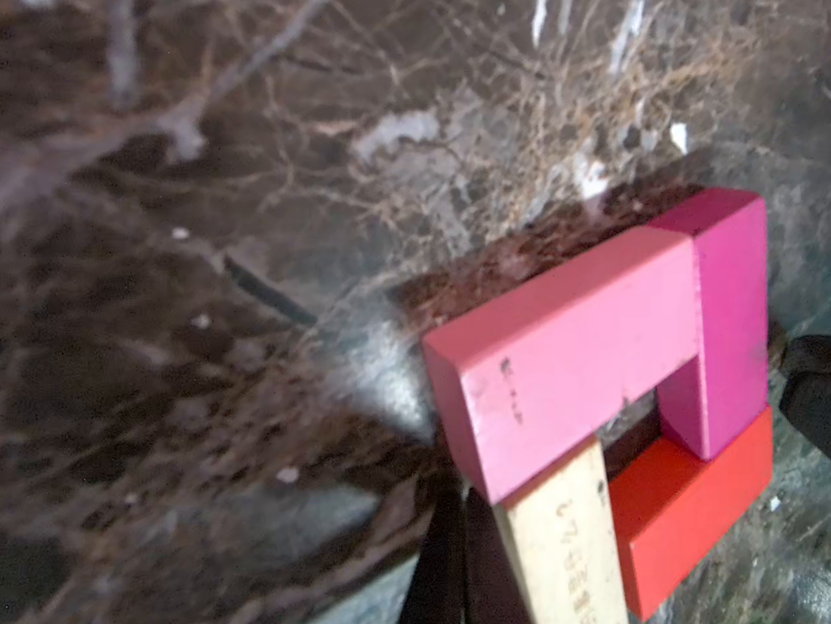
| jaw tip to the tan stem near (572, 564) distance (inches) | 1.1 |
